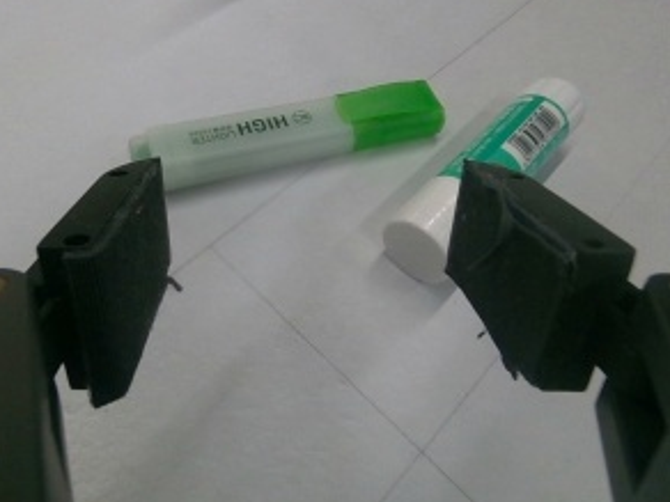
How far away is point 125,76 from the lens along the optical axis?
0.666 ft

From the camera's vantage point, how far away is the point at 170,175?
6.66 inches

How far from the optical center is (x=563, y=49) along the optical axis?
0.248 metres

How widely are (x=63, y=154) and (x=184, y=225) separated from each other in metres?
0.058

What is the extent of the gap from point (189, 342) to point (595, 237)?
113mm

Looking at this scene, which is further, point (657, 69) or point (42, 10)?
point (657, 69)

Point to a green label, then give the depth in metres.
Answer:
[519,136], 0.179 metres

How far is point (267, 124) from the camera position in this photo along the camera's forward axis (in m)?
0.181

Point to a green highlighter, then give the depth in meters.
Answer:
(285,134), 0.181 meters

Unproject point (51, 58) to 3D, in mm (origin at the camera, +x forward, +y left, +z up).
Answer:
(203, 124, 84)

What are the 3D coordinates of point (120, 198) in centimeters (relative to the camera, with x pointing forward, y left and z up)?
(8.7, 3.9, 1.0)

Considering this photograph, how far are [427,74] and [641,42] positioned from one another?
11.4cm

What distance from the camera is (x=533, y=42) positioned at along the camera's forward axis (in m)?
0.248

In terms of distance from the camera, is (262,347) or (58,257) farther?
(262,347)

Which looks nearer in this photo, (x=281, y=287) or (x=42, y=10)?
(x=281, y=287)

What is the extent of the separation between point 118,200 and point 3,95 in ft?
0.497

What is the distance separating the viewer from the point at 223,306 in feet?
0.520

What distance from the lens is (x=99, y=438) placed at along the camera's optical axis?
133 mm

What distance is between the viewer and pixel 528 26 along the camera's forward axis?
254mm
